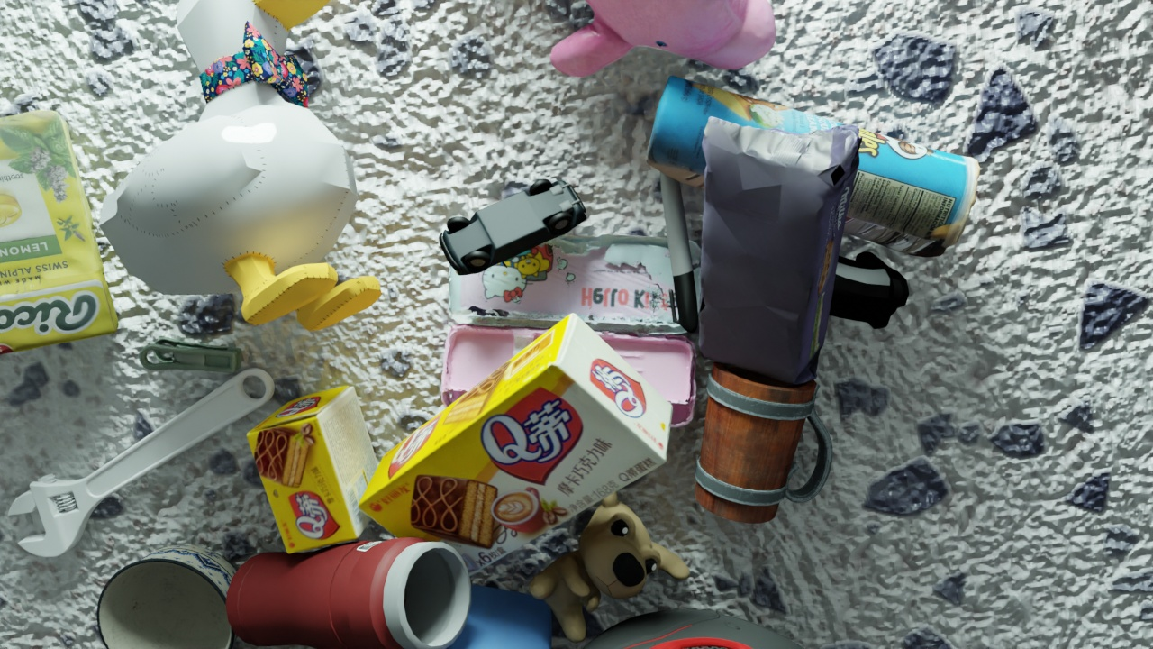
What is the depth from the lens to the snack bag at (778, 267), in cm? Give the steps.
Opposite edges: (782, 130), (767, 378)
Real span across the line of sight ≈ 17.2 cm
Span in pixels = sqrt((782 - 767)^2 + (378 - 130)^2) = 248 px
Focal length ≈ 830 px
Distance from the camera = focal length * real span / span in pixels = 830 * 17.2 / 248 = 57.6 cm
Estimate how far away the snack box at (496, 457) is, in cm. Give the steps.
Opposite edges: (394, 536), (626, 362)
Real span across the line of sight ≈ 21.8 cm
Span in pixels = sqrt((626 - 394)^2 + (536 - 362)^2) = 290 px
Distance from the camera = focal length * real span / span in pixels = 830 * 21.8 / 290 = 62.4 cm
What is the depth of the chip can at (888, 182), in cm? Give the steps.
Opposite edges: (652, 125), (969, 214)
Real span across the line of sight ≈ 24.1 cm
Span in pixels = sqrt((969 - 652)^2 + (214 - 125)^2) = 329 px
Distance from the camera = focal length * real span / span in pixels = 830 * 24.1 / 329 = 60.8 cm
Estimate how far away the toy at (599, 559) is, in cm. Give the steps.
Opposite edges: (649, 534), (560, 626)
Real span across the line of sight ≈ 10.3 cm
Span in pixels = sqrt((649 - 560)^2 + (626 - 534)^2) = 128 px
Distance from the camera = focal length * real span / span in pixels = 830 * 10.3 / 128 = 66.8 cm
